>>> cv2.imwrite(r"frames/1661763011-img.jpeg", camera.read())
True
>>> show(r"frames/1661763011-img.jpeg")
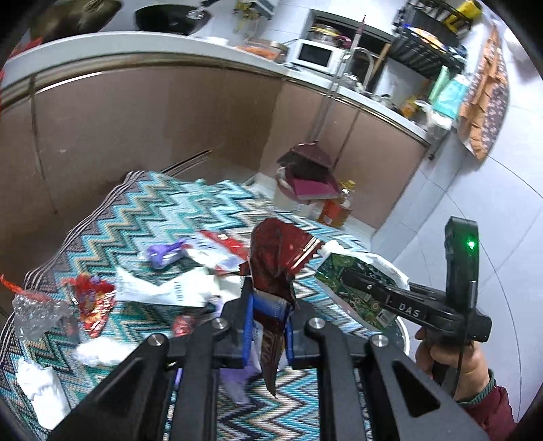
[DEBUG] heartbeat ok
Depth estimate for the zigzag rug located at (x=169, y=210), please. 0.368 metres
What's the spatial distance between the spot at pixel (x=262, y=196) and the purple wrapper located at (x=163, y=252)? 0.249 metres
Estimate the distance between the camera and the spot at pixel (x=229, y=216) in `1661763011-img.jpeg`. 0.393 metres
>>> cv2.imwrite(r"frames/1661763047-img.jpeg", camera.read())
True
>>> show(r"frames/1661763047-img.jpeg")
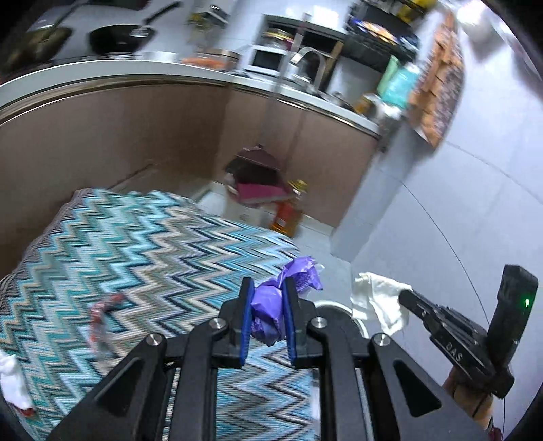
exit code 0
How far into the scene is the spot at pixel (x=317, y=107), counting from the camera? 0.969 metres
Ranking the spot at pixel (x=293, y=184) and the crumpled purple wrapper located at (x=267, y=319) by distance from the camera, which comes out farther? the spot at pixel (x=293, y=184)
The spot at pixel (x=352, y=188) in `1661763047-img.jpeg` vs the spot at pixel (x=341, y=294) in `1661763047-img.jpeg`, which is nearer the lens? the spot at pixel (x=341, y=294) in `1661763047-img.jpeg`
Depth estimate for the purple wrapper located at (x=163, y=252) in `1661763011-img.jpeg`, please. 0.266 metres
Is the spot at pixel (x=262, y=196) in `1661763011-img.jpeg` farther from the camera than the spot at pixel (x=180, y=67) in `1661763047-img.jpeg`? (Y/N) N
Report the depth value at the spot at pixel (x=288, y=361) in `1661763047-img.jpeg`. 0.257 metres
